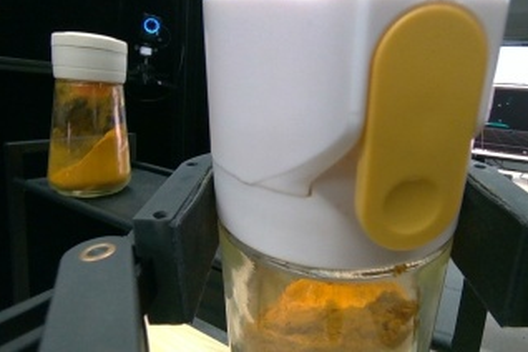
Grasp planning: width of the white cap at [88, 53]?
About 3.4 cm, judging by the image.
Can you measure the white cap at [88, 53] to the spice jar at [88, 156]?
Estimated: 7.9 cm.
